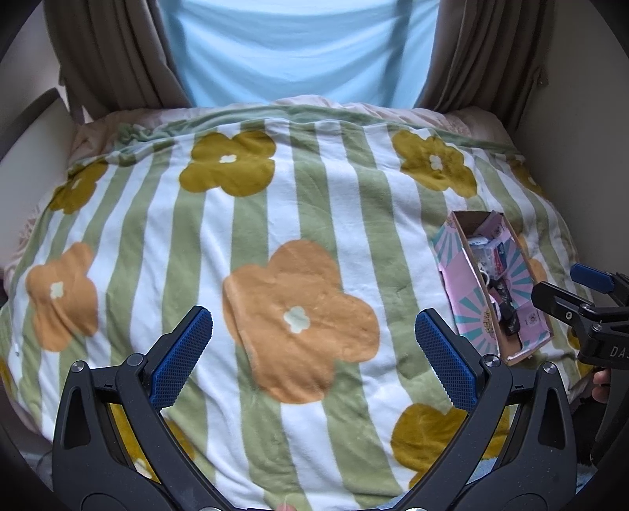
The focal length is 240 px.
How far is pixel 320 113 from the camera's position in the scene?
0.655 metres

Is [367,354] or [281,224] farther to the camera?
[281,224]

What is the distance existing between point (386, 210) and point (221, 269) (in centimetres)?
35.9

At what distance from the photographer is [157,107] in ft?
2.249

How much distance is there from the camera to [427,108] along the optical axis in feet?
2.740

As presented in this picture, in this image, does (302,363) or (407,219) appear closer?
(302,363)

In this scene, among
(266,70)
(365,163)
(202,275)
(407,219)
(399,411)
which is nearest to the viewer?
(399,411)

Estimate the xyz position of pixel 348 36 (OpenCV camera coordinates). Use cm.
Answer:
(14.1, -83.0, 70.3)

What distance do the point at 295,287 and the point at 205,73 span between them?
95.7 cm

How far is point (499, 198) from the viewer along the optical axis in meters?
0.528

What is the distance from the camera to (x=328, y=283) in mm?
413

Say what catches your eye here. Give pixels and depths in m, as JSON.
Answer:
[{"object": "cardboard box", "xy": [464, 291], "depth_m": 0.383}, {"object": "flowered blanket", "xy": [252, 244], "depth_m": 0.453}]

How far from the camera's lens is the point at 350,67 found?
2.688 ft

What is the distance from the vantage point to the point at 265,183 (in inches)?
20.49

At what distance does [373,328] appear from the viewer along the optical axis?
1.217 ft

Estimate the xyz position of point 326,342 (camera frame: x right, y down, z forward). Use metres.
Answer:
(0.021, 0.160, 0.350)

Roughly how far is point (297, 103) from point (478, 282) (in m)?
0.709

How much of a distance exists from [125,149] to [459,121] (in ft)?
4.208
